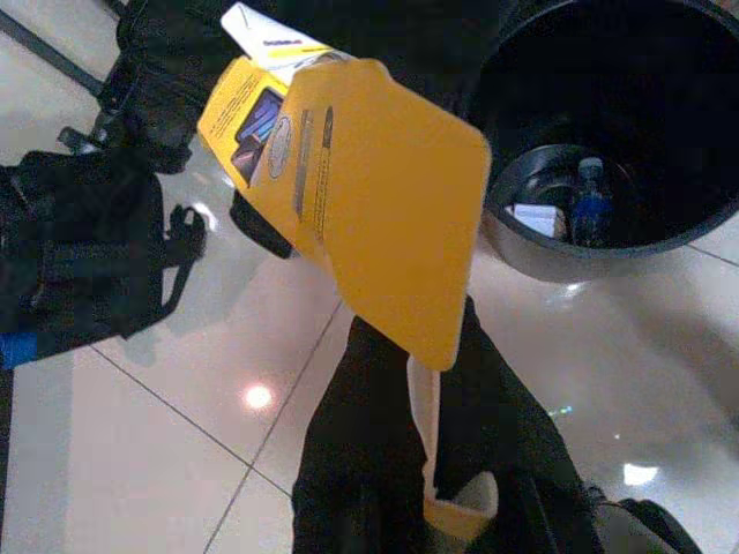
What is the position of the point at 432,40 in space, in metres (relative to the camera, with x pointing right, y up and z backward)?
(0.060, 0.236, -0.464)

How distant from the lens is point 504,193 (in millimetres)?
672

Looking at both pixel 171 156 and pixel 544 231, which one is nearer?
pixel 544 231

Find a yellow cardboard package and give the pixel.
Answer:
(357, 208)

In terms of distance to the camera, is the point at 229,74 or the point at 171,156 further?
the point at 171,156

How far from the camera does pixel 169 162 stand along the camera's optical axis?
79.9 cm

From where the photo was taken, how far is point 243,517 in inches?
27.61

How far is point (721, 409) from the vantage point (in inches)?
21.98

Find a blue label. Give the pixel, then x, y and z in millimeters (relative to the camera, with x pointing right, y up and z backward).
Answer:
[589, 201], at (289, 102, -621)

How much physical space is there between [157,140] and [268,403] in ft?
1.53

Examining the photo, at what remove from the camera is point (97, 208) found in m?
0.61

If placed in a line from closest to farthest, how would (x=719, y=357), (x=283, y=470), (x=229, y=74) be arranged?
(x=229, y=74) → (x=719, y=357) → (x=283, y=470)

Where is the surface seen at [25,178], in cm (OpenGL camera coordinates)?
(-40.0, 11.5, -53.9)

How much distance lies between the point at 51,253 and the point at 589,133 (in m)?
0.67

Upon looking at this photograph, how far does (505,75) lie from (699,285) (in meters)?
0.36

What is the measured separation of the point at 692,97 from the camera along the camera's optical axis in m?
0.47

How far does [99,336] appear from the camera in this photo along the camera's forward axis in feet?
2.39

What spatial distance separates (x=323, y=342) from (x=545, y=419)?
0.66m

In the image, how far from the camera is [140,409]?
0.77m
